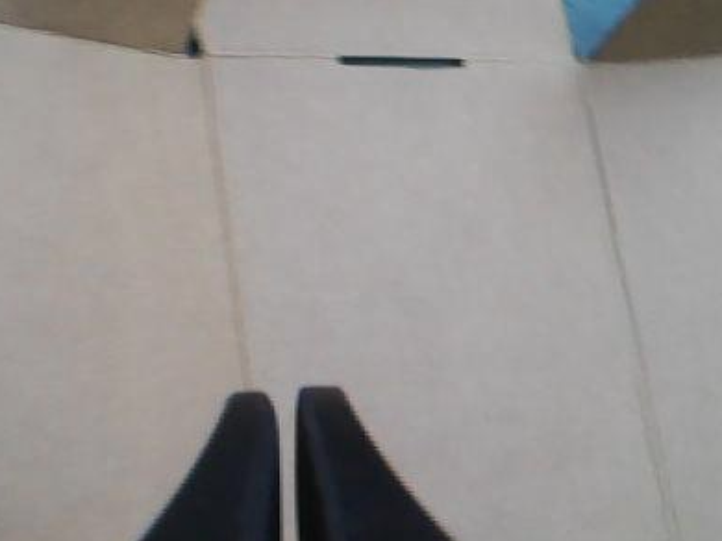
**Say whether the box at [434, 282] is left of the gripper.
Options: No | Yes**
No

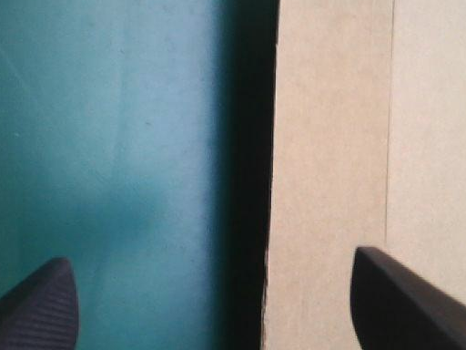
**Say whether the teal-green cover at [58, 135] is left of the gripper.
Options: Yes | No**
Yes

